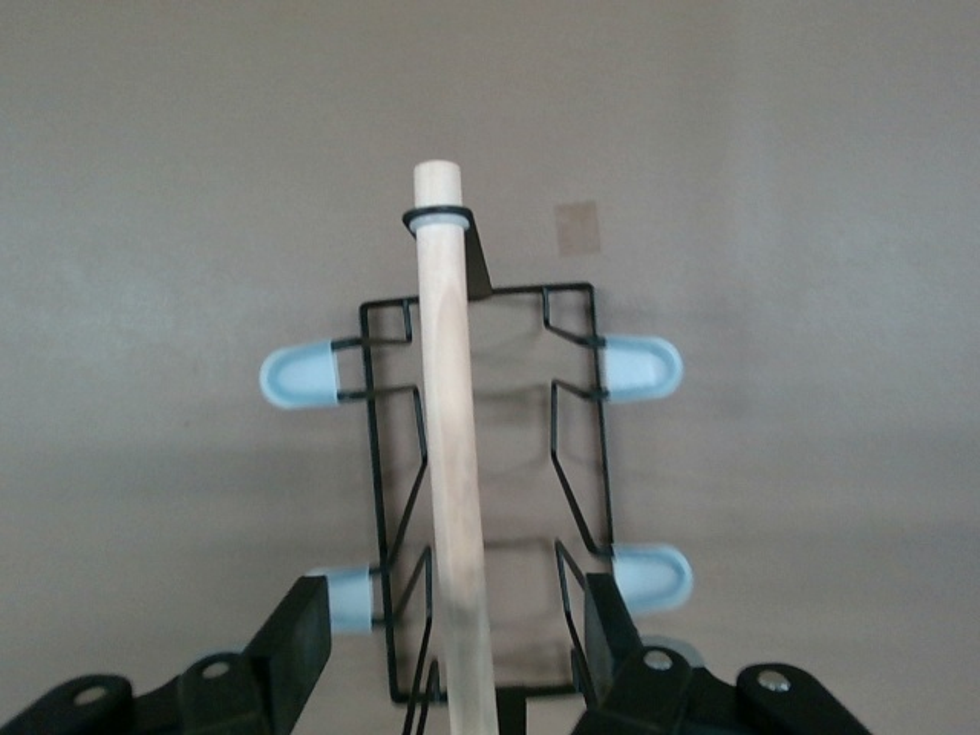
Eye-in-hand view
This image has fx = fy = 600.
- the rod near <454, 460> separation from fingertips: 4.0 centimeters.
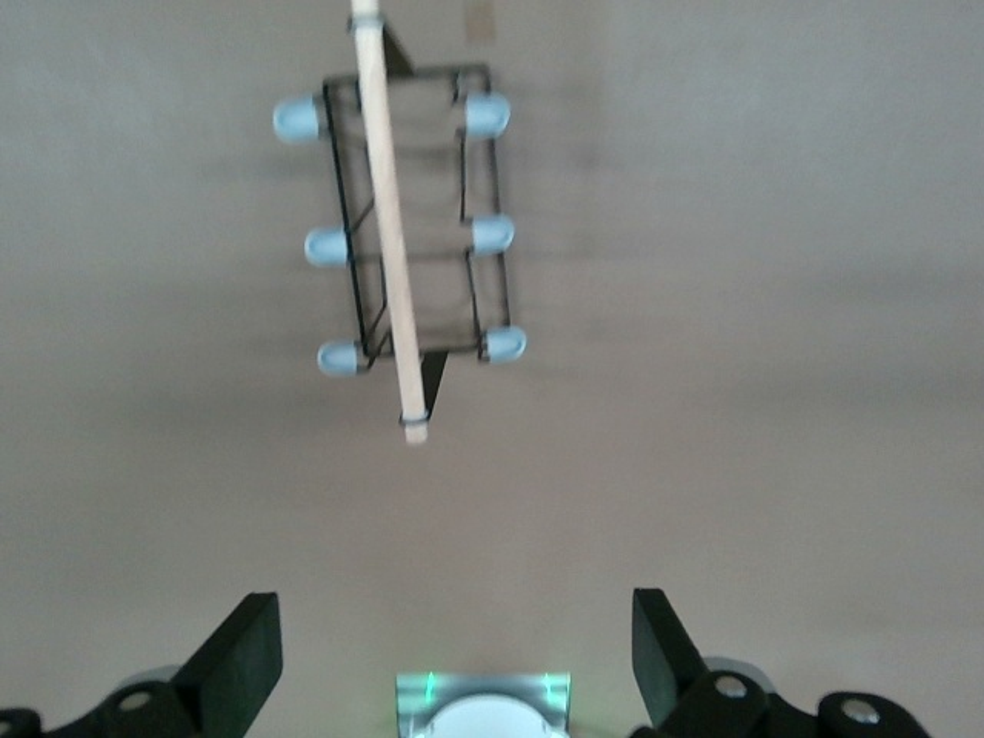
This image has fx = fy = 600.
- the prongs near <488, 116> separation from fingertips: 27.8 centimeters.
